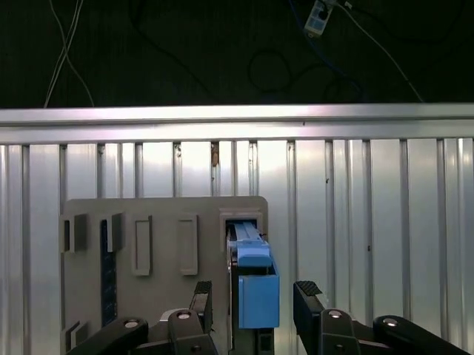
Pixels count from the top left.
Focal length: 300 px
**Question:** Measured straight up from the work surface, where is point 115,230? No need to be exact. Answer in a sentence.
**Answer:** Point 115,230 is 24 mm above the work surface.

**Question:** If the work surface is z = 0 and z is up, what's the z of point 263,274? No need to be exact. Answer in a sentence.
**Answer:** Relative to the work surface, the height of point 263,274 is 156 mm.

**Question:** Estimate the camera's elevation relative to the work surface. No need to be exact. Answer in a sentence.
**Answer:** The camera is 305 mm above the work surface.

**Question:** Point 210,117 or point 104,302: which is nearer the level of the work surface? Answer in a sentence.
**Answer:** Of point 210,117 and point 104,302, point 210,117 is lower.

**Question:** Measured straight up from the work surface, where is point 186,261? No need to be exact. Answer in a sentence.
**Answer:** Point 186,261 is 16 mm above the work surface.

